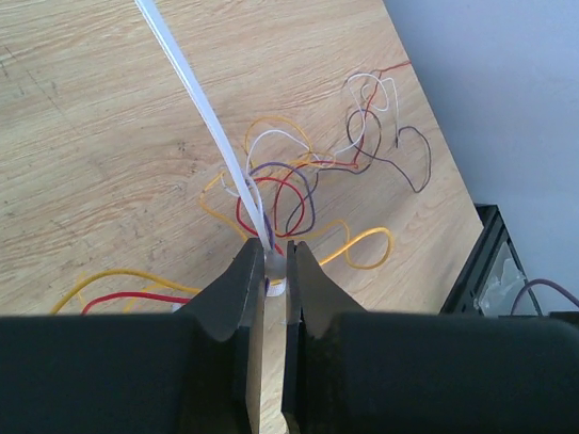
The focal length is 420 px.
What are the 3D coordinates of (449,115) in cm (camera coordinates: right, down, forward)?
(28.0, -17.8, 73.3)

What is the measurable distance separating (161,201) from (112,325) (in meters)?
0.302

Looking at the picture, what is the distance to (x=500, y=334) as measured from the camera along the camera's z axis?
0.034m

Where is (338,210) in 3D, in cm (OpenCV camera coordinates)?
(5.4, -0.7, 46.8)

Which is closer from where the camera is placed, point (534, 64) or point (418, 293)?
point (418, 293)

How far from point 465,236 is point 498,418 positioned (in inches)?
27.16

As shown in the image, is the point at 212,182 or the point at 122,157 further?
the point at 212,182

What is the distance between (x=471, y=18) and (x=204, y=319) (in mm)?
708

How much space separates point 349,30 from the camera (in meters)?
0.546

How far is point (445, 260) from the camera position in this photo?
2.009ft

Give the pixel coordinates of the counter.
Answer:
(39,107)

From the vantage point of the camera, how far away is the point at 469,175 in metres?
0.771

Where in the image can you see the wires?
[280,180]

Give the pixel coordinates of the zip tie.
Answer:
[199, 107]

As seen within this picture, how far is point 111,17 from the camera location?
318mm

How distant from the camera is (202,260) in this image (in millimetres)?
339

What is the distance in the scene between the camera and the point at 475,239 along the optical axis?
2.262 ft

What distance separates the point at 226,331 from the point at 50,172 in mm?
256

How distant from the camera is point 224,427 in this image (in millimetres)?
64
